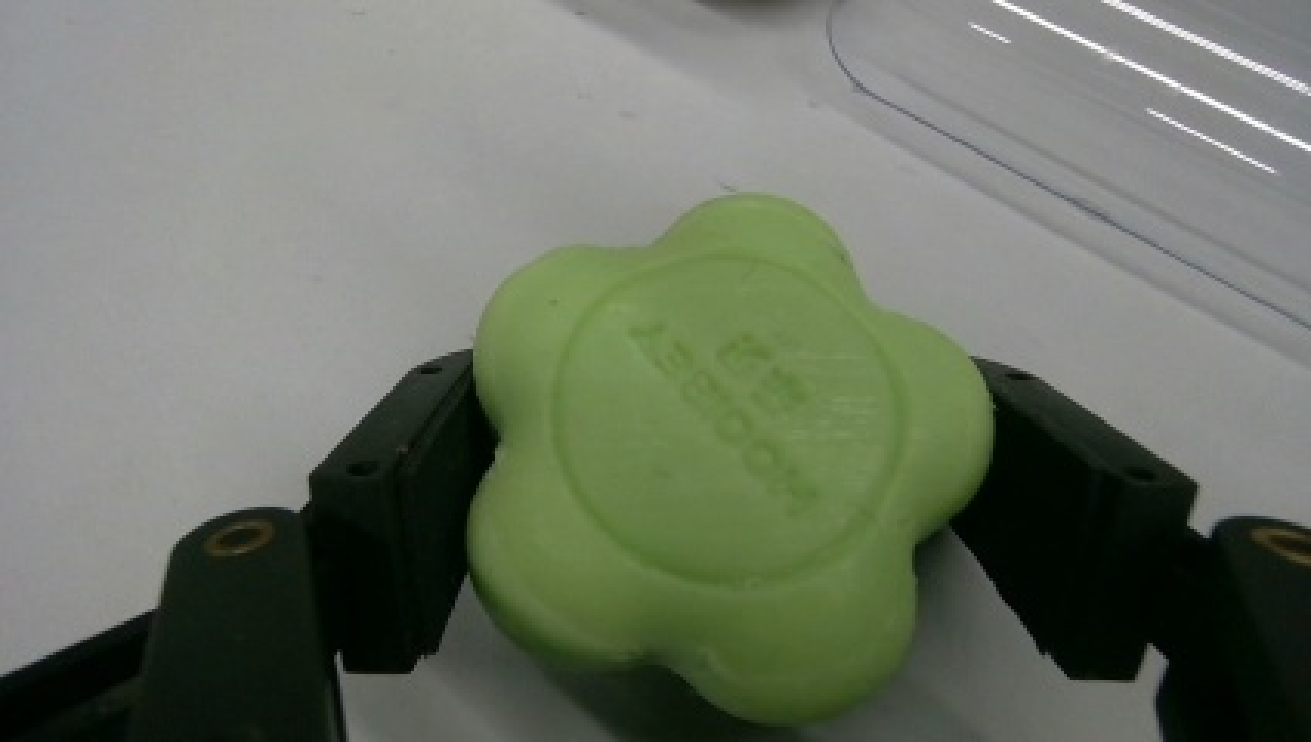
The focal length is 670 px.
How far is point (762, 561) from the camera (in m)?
0.070
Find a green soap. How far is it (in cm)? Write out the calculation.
Pixel: (743, 422)
Edge pixels: (478, 374), (949, 514)
Size in pixels = √((949 − 478)² + (514 − 374)²) = 491 px
Real size ≈ 5.0 cm
Distance from the camera = focal length × real size ÷ size in pixels = 670 × 5.0 ÷ 491 = 6.8 cm
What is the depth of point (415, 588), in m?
0.067
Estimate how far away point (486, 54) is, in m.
0.139
